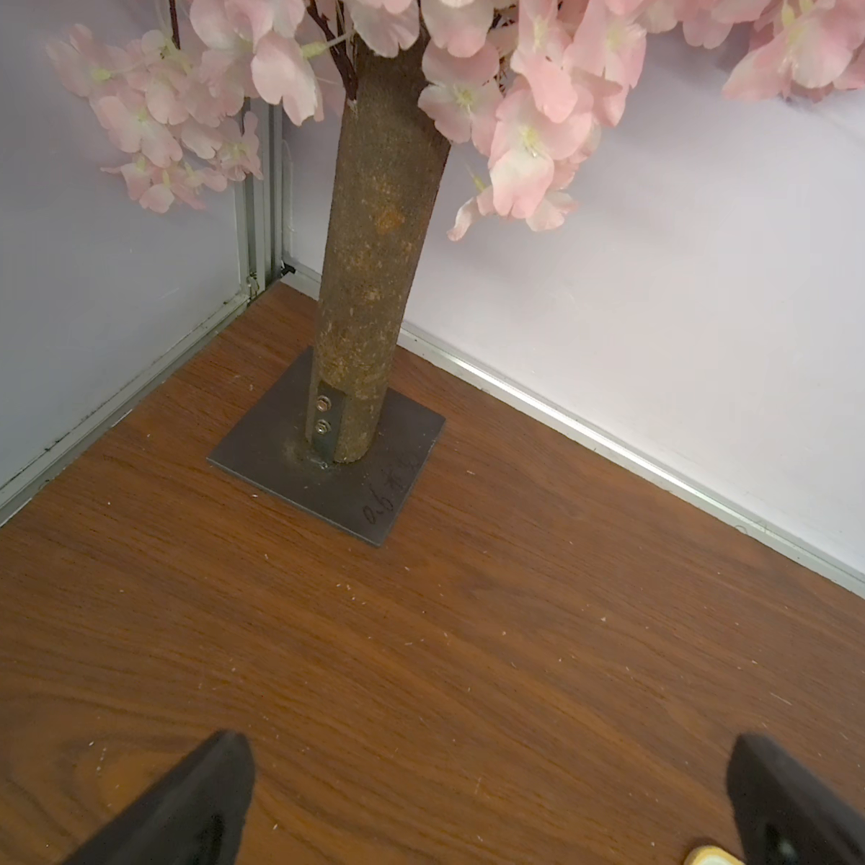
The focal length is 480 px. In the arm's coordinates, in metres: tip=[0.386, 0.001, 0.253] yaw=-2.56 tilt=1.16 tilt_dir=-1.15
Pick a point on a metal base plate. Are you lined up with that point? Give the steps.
Metal base plate: pixel (350, 494)
Spot straight below the gripper: (350, 823)
Gap right in the picture ≈ -0.033 m
Gap up in the picture ≈ 0.200 m
Picture right, in the arm's axes = (cos(yaw), sin(yaw)) = (cos(-2.56), sin(-2.56)) = (-0.836, -0.549)
Picture up, in the arm's axes = (-sin(yaw), cos(yaw)) = (0.549, -0.836)
Move = gap right × picture right + gap up × picture up = -0.033 × (-0.836, -0.549) + 0.200 × (0.549, -0.836) = (0.137, -0.149) m
New position = tip + move = (0.386, 0.001) + (0.137, -0.149) = (0.523, -0.148) m
Length of the move = √(0.137² + (-0.149)²) = 0.202 m
Lined up (within 0.02 m)? 0.202 ≥ 0.02, so no
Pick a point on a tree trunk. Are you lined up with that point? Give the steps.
Tree trunk: pixel (393, 151)
Spot straight below the gripper: (350, 823)
Gap right in the picture ≈ -0.044 m, after correcting for the viewing angle (in raw pixels, the point is right of the landing spot)
Gap up in the picture ≈ 0.218 m
Picture right, in the arm's axes = (cos(yaw), sin(yaw)) = (cos(-2.56), sin(-2.56)) = (-0.836, -0.549)
Picture up, in the arm's axes = (-sin(yaw), cos(yaw)) = (0.549, -0.836)
Move = gap right × picture right + gap up × picture up = -0.044 × (-0.836, -0.549) + 0.218 × (0.549, -0.836) = (0.156, -0.158) m
New position = tip + move = (0.386, 0.001) + (0.156, -0.158) = (0.542, -0.157) m
Length of the move = √(0.156² + (-0.158)²) = 0.222 m
Lined up (within 0.02 m)? 0.222 ≥ 0.02, so no
